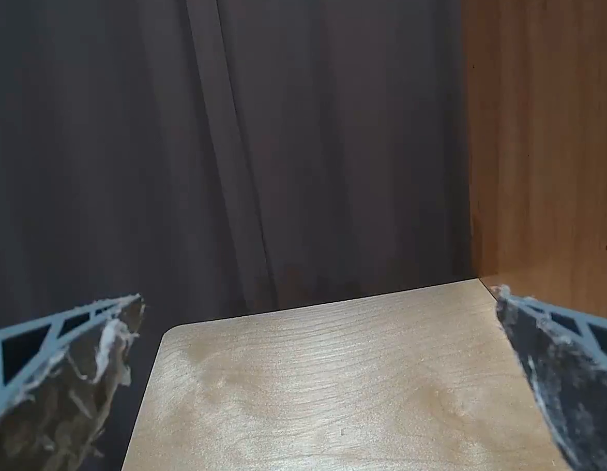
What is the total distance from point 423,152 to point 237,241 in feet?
1.495

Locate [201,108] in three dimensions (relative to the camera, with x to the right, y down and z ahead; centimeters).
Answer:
(-21.0, -25.5, 101.1)

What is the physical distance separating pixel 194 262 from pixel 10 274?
16.02 inches

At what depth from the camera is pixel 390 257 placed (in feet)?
3.825

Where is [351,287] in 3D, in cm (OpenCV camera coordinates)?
(11.1, 12.5, 118.7)

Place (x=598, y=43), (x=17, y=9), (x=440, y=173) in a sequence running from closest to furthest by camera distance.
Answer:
(x=598, y=43), (x=17, y=9), (x=440, y=173)

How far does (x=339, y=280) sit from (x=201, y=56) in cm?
58.1

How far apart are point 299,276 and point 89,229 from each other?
46.8cm

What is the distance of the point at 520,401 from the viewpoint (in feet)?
1.314

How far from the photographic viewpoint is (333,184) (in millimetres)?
1090

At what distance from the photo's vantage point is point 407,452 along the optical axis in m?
0.380

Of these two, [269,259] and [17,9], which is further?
[269,259]

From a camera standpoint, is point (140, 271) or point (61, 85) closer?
point (61, 85)

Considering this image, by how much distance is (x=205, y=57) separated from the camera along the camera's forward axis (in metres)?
0.965

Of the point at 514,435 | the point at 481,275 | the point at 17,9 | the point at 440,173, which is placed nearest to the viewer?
the point at 514,435

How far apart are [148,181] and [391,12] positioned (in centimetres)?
61.5

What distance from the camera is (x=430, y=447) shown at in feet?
1.243

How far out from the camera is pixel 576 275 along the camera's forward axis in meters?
0.372

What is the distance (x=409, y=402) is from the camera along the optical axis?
42.2cm

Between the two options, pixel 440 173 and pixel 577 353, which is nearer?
pixel 577 353

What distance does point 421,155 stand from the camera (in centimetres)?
108.1

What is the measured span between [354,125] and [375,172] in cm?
11.5

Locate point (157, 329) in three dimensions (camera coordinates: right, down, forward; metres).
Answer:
(-0.332, 0.218, 1.176)
